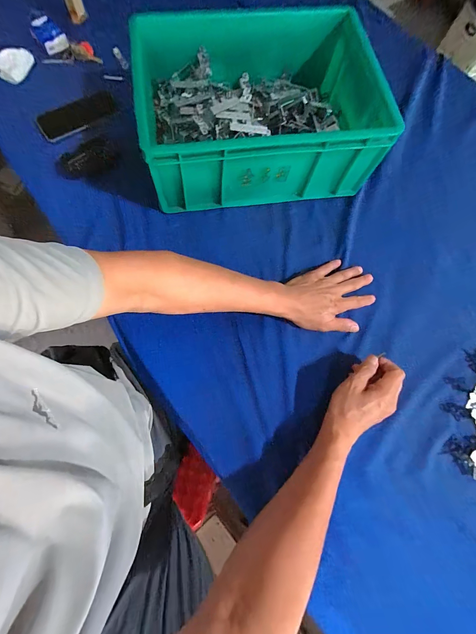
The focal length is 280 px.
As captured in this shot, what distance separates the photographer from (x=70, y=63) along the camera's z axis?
1.938 feet

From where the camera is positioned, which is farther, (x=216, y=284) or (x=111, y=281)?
(x=216, y=284)

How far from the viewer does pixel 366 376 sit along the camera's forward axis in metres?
0.409

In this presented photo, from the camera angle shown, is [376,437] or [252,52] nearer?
[376,437]

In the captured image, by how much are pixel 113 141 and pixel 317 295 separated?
1.684ft

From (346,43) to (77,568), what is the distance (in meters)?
0.852

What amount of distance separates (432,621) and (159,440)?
16.75 inches

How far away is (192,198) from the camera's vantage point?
494mm

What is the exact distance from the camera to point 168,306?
1.192ft

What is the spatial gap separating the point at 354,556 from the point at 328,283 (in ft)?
1.279

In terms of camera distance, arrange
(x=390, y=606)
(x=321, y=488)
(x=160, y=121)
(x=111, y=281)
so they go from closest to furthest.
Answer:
1. (x=111, y=281)
2. (x=321, y=488)
3. (x=390, y=606)
4. (x=160, y=121)

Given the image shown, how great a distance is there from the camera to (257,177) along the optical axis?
47.9 cm

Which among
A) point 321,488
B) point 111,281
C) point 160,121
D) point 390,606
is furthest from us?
point 160,121

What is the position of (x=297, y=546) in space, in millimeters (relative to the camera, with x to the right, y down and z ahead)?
(60, 236, 297)

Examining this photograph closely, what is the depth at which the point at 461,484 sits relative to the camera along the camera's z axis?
43.2 centimetres

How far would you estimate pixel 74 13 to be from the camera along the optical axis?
590 millimetres

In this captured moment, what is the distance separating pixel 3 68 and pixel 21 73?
0.036 meters

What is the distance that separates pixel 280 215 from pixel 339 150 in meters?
0.140

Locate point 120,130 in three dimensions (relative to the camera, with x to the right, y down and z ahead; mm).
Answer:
(-245, -387, 558)

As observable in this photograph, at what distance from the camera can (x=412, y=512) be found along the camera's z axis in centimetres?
40.5

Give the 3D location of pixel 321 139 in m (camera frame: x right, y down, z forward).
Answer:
(0.123, -0.270, 0.424)

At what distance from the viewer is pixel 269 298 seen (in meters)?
0.420

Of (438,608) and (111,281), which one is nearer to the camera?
(111,281)
